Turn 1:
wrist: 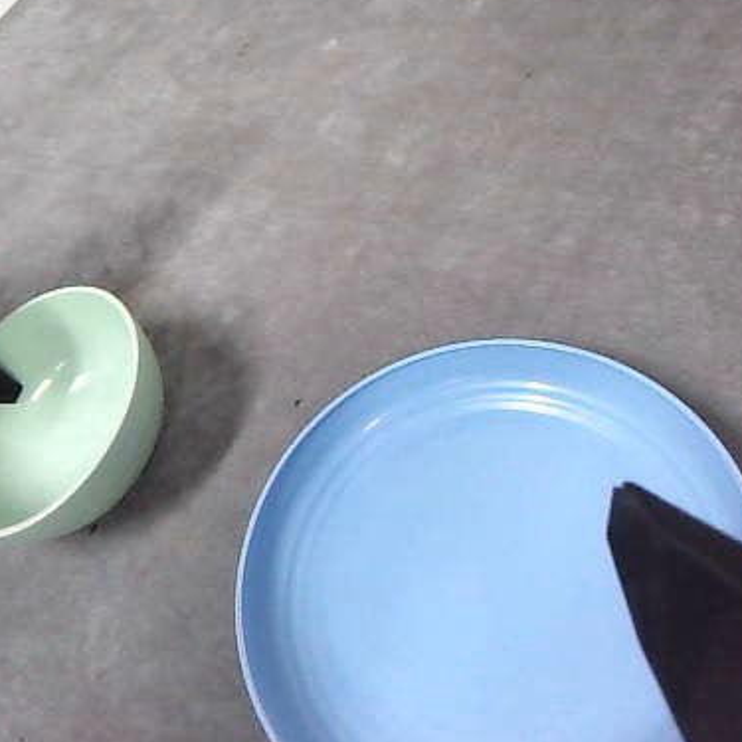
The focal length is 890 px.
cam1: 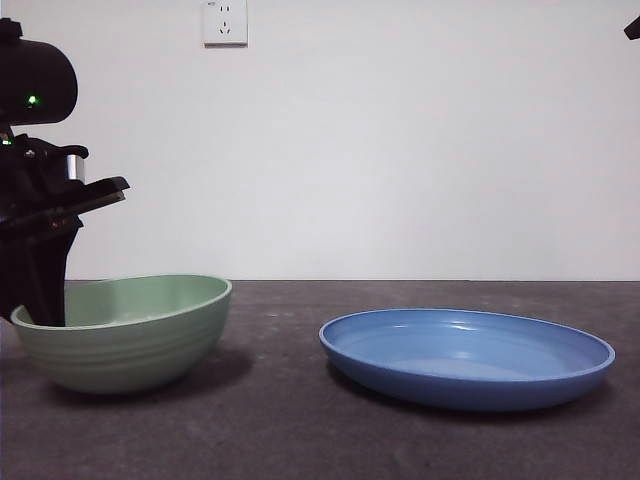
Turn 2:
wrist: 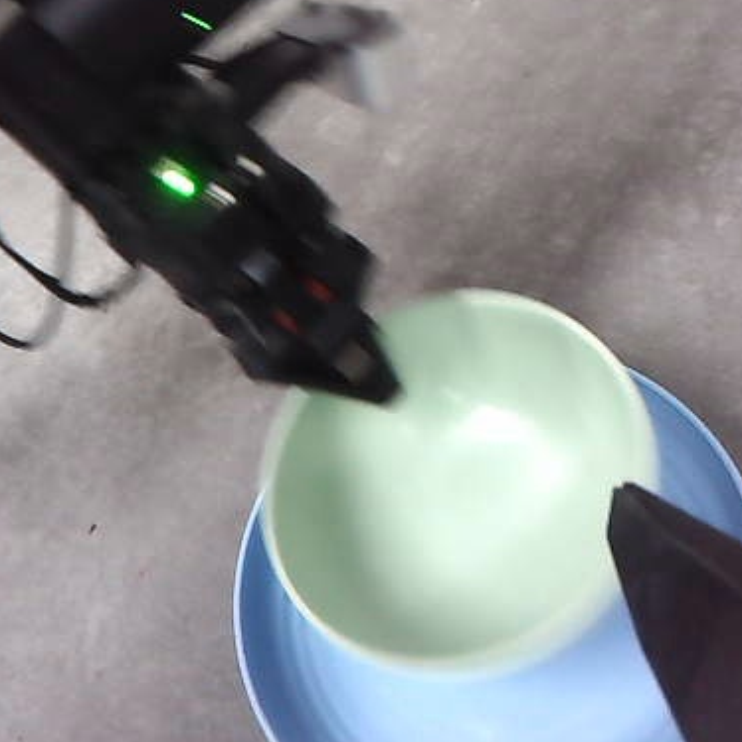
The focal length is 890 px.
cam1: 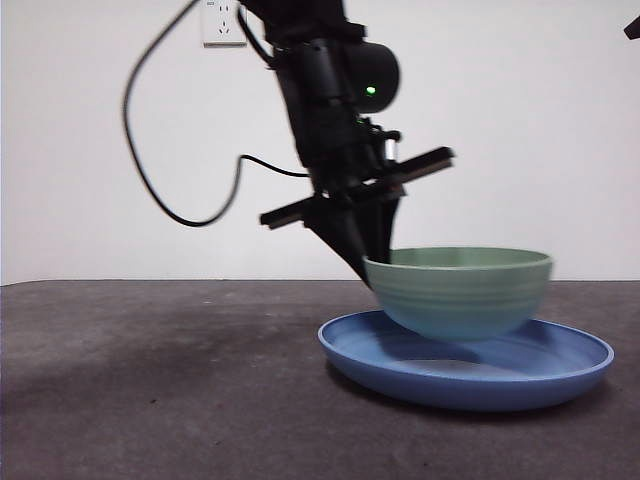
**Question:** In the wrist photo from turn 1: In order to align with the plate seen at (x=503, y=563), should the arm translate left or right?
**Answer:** right

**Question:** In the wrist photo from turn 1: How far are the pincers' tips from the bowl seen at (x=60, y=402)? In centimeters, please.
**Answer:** 39.6

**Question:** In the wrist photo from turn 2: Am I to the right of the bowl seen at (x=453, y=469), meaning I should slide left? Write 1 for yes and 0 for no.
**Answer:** 0

